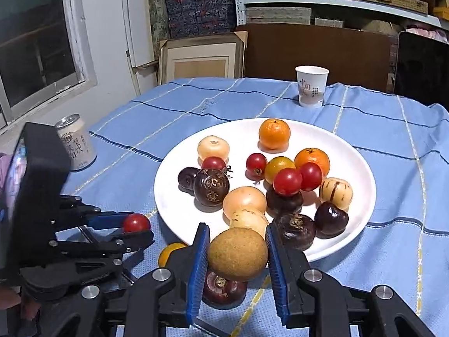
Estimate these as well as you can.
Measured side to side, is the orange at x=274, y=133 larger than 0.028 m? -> yes
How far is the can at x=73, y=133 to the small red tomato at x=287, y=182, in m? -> Close to 0.351 m.
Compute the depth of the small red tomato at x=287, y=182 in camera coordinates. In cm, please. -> Somewhere near 22.9 cm.
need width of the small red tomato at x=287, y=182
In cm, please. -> 2.8 cm
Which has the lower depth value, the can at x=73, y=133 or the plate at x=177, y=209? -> I'd say the plate.
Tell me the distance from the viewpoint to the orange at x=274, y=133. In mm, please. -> 333 mm.
